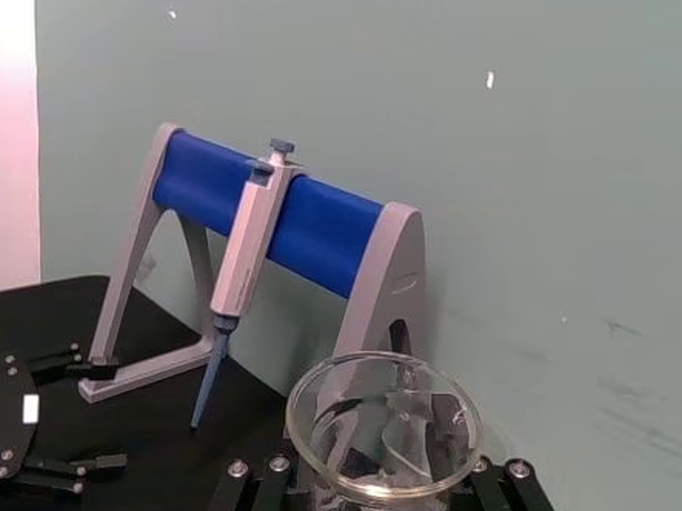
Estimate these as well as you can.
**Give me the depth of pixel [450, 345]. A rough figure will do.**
About 50 cm.

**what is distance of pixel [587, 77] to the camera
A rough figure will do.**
About 39 cm.

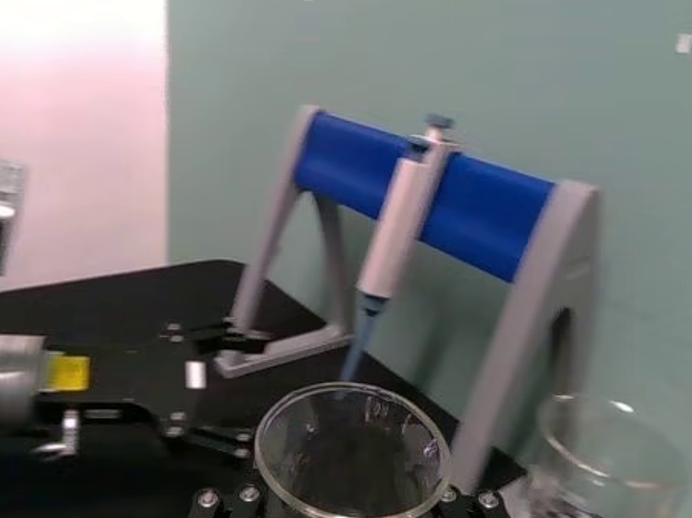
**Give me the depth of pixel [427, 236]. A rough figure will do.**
About 45 cm.

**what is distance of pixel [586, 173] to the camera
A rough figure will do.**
About 46 cm.

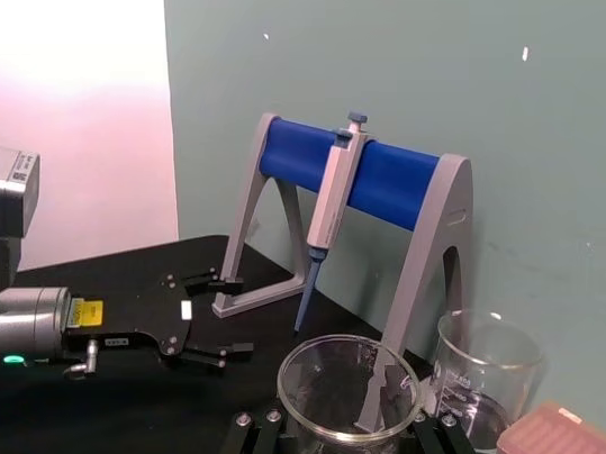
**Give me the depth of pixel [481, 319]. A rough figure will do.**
About 44 cm.

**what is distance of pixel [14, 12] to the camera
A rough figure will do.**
About 84 cm.

